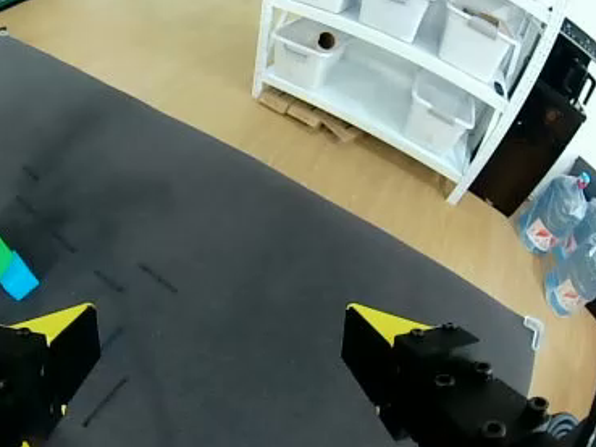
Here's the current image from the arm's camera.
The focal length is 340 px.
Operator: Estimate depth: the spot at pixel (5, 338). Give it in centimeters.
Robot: 5.7
